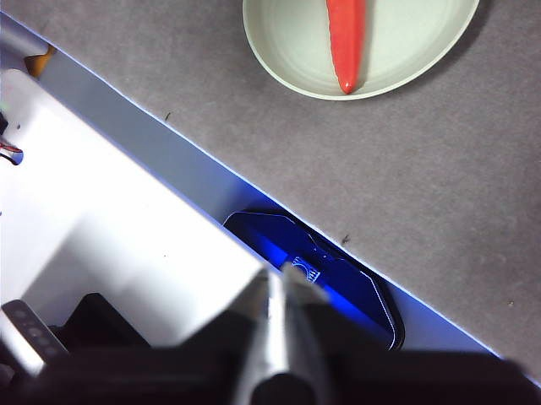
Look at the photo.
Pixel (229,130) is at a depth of 36.7cm.
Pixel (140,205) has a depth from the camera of 39.0cm.
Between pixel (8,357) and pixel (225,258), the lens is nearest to pixel (8,357).
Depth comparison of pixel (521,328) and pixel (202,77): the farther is pixel (202,77).
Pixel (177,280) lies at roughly 36.7cm from the camera.
